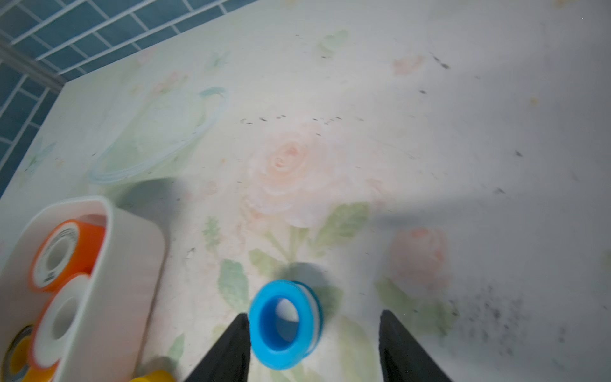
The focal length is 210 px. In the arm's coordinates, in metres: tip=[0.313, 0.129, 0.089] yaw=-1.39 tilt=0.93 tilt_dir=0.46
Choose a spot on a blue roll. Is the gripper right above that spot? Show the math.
Blue roll: pixel (278, 353)
Going straight down, the gripper lands at: (345, 312)
Error right in the image ~ -0.042 m
Error up in the image ~ -0.023 m
Image right, in the arm's axes = (cos(yaw), sin(yaw)) = (cos(-1.39), sin(-1.39)) = (0.180, -0.984)
Image up, in the arm's axes = (-sin(yaw), cos(yaw)) = (0.984, 0.180)
Move = error right * image right + error up * image up = -0.042 * (0.180, -0.984) + (-0.023) * (0.984, 0.180) = (-0.030, 0.037) m
Target = tip + move = (0.313, 0.129) + (-0.030, 0.037) = (0.283, 0.166) m
Length of the move = sqrt((-0.030)**2 + 0.037**2) = 0.048 m
Lined up (within 0.02 m)? 0.048 >= 0.02, so no
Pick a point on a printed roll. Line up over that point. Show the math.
Printed roll: pixel (66, 255)
Going straight down, the gripper lands at: (345, 312)
Error right in the image ~ -0.279 m
Error up in the image ~ 0.045 m
Image right, in the arm's axes = (cos(yaw), sin(yaw)) = (cos(-1.39), sin(-1.39)) = (0.180, -0.984)
Image up, in the arm's axes = (-sin(yaw), cos(yaw)) = (0.984, 0.180)
Move = error right * image right + error up * image up = -0.279 * (0.180, -0.984) + 0.045 * (0.984, 0.180) = (-0.006, 0.283) m
Target = tip + move = (0.313, 0.129) + (-0.006, 0.283) = (0.307, 0.412) m
Length of the move = sqrt((-0.006)**2 + 0.283**2) = 0.283 m
Lined up before the move (within 0.02 m)? 0.283 >= 0.02, so no
